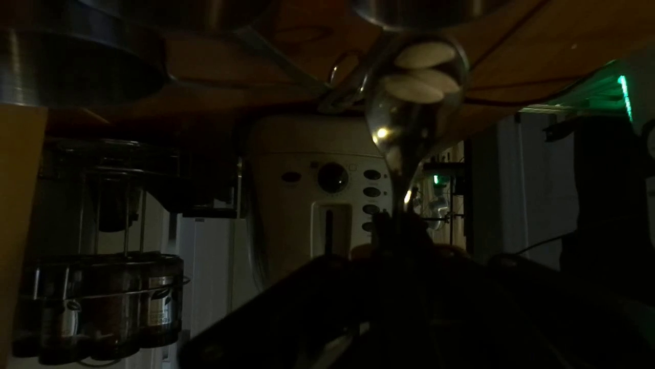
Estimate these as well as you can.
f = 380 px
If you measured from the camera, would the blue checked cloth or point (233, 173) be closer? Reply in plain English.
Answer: I can't spot any blue checked cloth.
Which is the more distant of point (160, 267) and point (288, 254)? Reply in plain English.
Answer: Checking point (160, 267) against point (288, 254), the farther from the camera turns out to be point (160, 267).
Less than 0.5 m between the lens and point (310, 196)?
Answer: yes
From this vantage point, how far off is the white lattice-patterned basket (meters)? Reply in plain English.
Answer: I don't see a white lattice-patterned basket.
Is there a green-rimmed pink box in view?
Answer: no
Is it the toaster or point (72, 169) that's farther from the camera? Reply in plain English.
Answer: Of the pair the toaster and point (72, 169), the one farther out is point (72, 169).
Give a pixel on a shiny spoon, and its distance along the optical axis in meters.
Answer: (408, 123), 0.134 m
